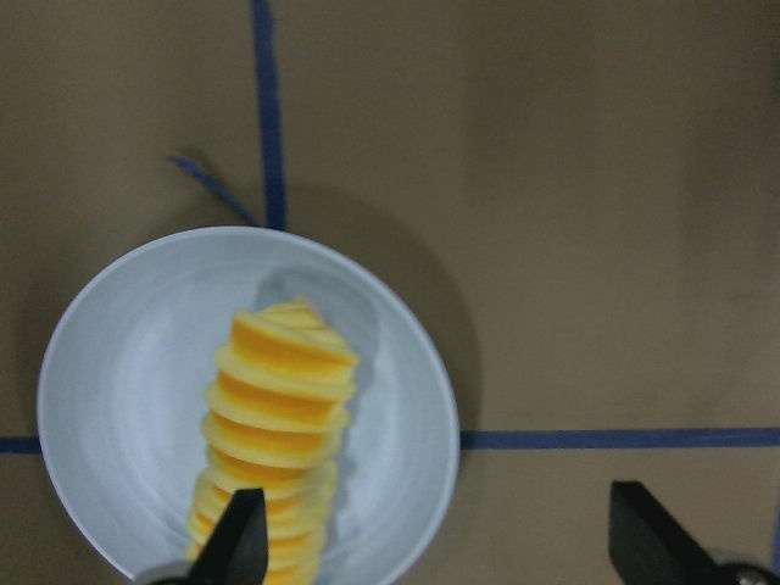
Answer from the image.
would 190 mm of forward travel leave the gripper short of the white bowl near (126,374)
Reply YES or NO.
NO
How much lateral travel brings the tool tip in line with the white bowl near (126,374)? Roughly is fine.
14 cm left
